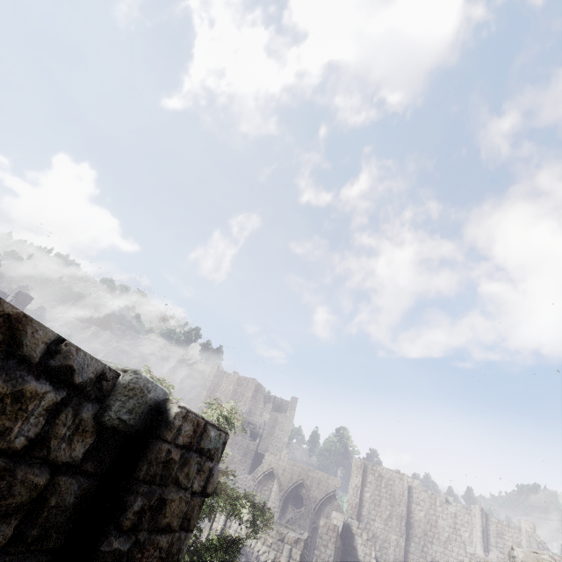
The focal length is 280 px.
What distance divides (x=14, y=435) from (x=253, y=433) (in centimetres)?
5841

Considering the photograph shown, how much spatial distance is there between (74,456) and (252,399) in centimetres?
6308

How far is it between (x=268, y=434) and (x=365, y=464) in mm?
26545

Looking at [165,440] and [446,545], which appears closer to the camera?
[165,440]

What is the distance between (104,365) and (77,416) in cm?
39

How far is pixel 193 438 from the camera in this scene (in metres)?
3.00

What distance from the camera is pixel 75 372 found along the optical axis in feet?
6.97

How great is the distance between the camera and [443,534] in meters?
29.4

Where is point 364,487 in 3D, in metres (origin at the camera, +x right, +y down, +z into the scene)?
(10.03, 24.75, 33.62)

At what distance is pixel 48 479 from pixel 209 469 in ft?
5.77

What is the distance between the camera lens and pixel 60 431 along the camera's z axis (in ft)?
6.73

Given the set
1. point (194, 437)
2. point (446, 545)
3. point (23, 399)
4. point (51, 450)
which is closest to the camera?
point (23, 399)

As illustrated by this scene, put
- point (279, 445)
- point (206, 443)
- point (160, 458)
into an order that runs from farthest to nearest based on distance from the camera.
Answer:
point (279, 445)
point (206, 443)
point (160, 458)

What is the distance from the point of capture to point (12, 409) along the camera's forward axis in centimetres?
178

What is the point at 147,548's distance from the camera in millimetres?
2514

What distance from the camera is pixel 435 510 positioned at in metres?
30.7

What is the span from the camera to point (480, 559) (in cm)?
2759

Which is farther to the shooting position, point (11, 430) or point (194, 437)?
point (194, 437)

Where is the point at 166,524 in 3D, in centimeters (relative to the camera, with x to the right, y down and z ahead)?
(-111, 236, 272)

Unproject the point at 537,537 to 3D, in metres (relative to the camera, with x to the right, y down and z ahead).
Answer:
(29.28, 29.28, 32.03)

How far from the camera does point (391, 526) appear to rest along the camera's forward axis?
3086 cm

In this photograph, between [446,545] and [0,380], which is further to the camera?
[446,545]

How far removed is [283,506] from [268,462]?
4.92 m
